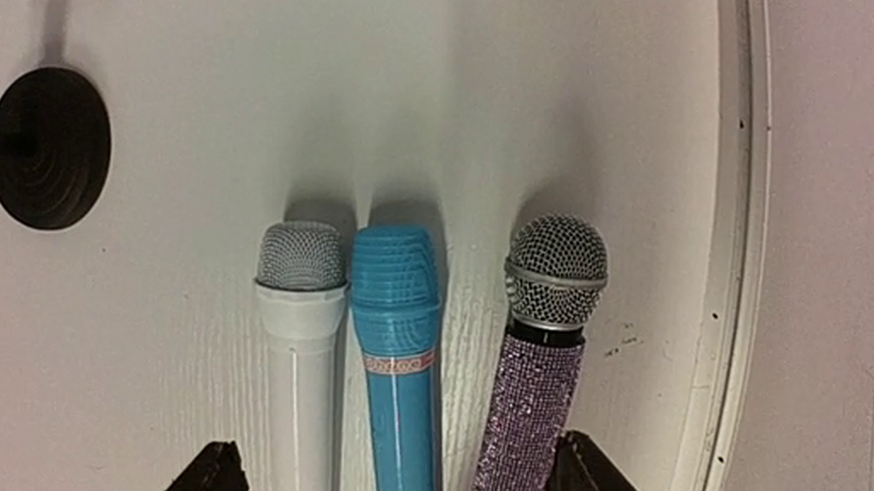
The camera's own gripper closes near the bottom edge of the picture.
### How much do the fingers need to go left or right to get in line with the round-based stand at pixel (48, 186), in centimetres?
Left 22.3 centimetres

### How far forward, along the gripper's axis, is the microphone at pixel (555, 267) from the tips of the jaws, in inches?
5.8 inches

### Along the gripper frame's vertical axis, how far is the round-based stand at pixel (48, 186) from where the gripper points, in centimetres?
Down 6.7 centimetres

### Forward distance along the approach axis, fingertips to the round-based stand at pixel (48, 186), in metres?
0.238 metres

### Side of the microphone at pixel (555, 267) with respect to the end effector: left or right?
Right

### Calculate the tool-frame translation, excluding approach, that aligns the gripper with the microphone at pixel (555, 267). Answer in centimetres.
Right 7.3 centimetres; down 6.2 centimetres

